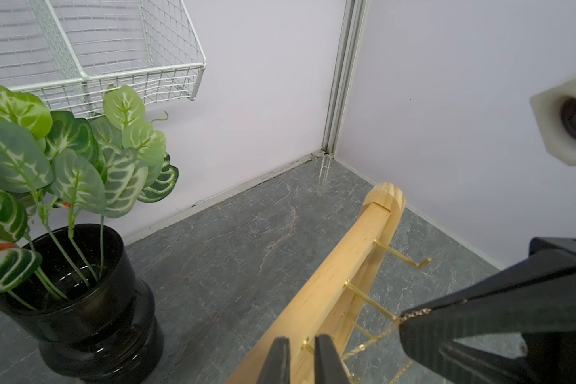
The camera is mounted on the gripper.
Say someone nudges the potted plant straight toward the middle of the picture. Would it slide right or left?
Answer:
right
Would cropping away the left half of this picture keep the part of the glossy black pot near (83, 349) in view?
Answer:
no
